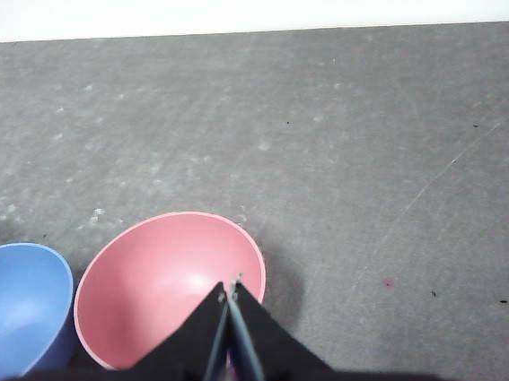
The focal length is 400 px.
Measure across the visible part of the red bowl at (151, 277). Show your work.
Real size ≈ 14.9 cm
Edges: (75, 324), (250, 236)
Size in pixels = √((250 - 75)² + (324 - 236)²) = 196 px
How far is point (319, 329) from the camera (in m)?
0.344
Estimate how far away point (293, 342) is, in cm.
9.1
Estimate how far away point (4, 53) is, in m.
0.869
